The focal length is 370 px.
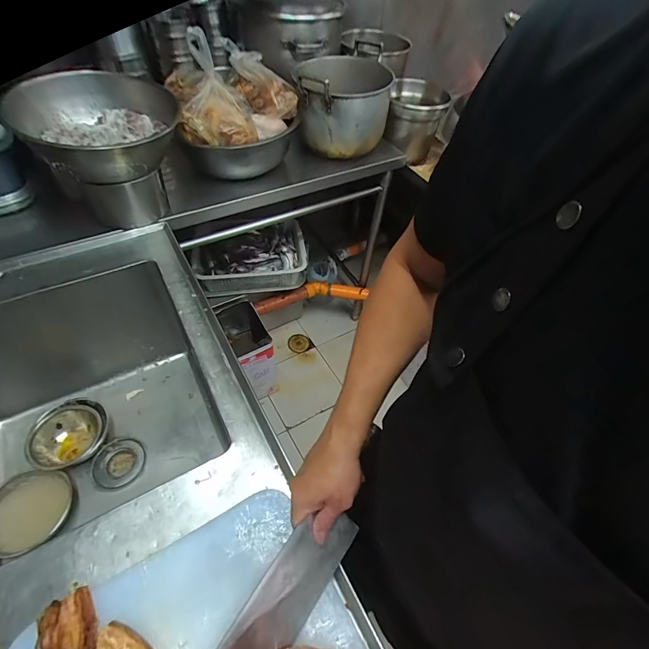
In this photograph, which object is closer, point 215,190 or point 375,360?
point 375,360

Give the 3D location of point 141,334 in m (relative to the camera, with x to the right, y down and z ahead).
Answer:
(-0.497, 0.028, 1.007)

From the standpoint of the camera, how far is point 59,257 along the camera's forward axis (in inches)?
32.71

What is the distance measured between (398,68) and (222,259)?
93.0 centimetres

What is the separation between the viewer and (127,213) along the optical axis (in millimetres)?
896

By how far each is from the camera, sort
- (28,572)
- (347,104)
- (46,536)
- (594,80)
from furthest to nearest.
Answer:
(347,104)
(46,536)
(28,572)
(594,80)

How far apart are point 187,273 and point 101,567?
543mm

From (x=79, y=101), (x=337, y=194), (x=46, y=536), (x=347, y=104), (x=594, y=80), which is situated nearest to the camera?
(x=594, y=80)

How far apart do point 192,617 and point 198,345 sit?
0.41 meters

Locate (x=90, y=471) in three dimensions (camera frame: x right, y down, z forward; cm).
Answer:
(-55.8, 35.2, 88.6)

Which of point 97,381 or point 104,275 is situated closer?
point 104,275

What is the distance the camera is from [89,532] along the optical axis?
1.661 feet

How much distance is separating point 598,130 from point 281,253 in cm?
134.3

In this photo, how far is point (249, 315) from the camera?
55.39 inches

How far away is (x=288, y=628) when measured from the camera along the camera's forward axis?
0.42 m

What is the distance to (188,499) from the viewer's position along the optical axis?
53.9 cm

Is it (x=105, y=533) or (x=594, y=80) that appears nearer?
(x=594, y=80)

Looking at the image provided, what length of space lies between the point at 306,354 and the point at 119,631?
129.4 cm

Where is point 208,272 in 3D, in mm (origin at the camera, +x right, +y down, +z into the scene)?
(-457, -205, 1462)

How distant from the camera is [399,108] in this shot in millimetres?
1264

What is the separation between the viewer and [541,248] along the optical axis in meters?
0.21

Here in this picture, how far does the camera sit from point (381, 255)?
2.01m

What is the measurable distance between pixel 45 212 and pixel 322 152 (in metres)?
0.76
